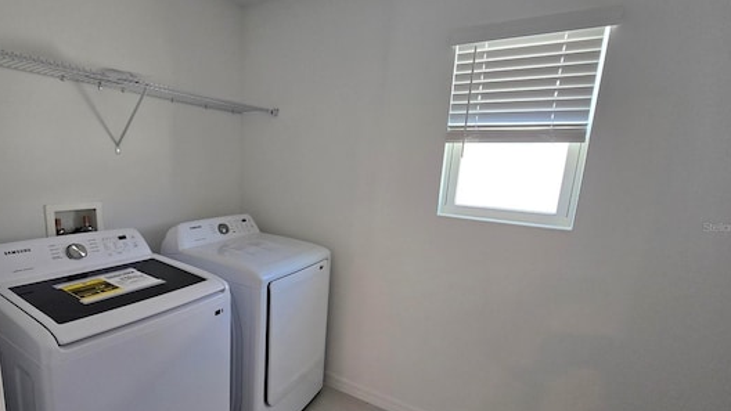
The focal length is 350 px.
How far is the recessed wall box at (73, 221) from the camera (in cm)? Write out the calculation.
Opposite edges: (44, 220), (102, 216)
Actual size: about 26.8 cm
Apparent size = sqrt((102 - 44)^2 + (220 - 216)^2) = 58 px
Distance = focal length * actual size / apparent size = 350 * 26.8 / 58 = 161.7 cm
